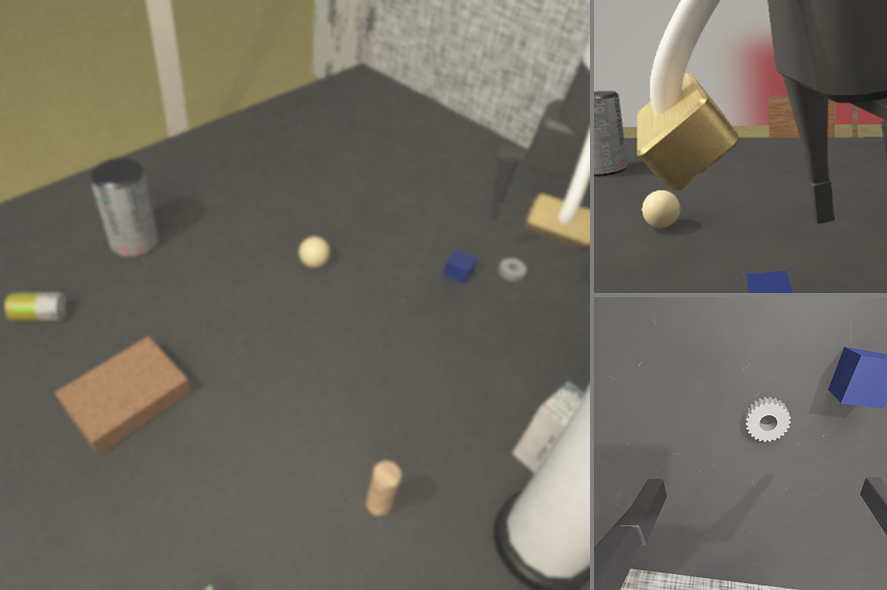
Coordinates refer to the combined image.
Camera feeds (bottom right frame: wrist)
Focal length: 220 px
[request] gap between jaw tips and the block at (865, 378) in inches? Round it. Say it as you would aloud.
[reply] Four inches.
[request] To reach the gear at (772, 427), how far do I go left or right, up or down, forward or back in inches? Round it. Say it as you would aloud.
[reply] Right by zero inches, up by zero inches, forward by three inches.
